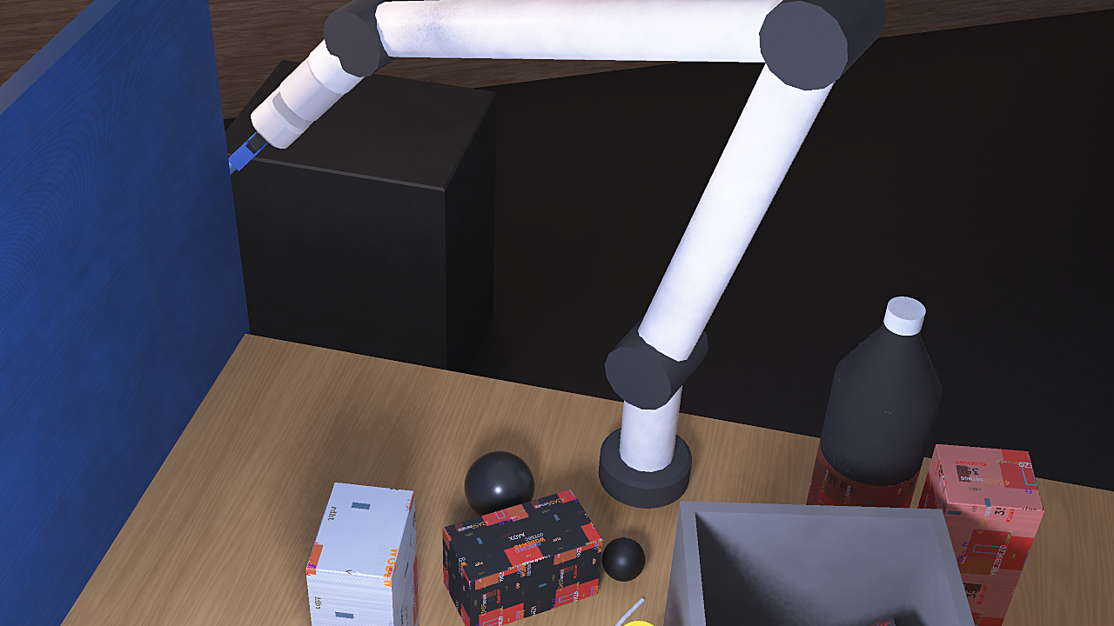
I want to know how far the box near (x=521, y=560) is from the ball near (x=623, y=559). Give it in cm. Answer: About 11 centimetres
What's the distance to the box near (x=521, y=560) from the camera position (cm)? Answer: About 121 centimetres
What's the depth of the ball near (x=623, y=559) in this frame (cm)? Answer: About 127 centimetres
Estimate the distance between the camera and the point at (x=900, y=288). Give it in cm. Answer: About 310 centimetres
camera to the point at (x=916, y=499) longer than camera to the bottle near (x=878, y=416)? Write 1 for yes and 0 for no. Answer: 1
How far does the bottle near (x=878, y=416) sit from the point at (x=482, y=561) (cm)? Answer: About 35 centimetres
